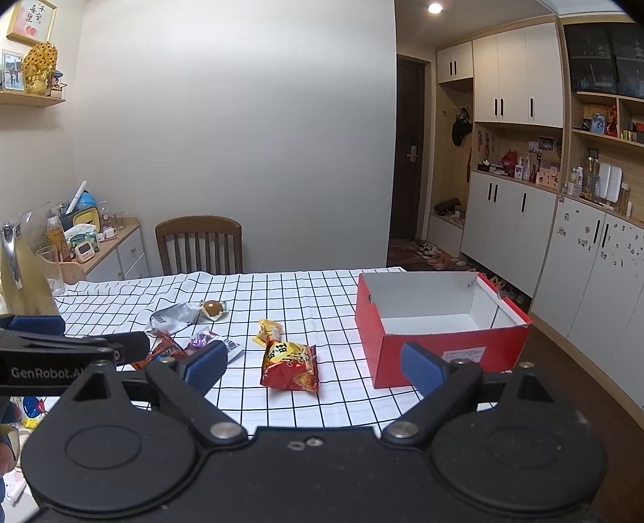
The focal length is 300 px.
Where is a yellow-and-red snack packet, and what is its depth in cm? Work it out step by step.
Location: (289, 365)
Edge pixels: (262, 363), (317, 368)
Apparent span = √((317 − 262)² + (368 − 363)²) = 55 px
Actual span ≈ 8.1 cm
Distance = focal length × actual span ÷ apparent span = 300 × 8.1 ÷ 55 = 44.2 cm
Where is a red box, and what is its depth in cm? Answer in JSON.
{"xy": [453, 313], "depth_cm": 62.7}
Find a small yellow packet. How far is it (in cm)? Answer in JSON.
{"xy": [271, 331], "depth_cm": 52.9}
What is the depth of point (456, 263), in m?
2.625
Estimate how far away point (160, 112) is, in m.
1.093
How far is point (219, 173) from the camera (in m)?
1.279
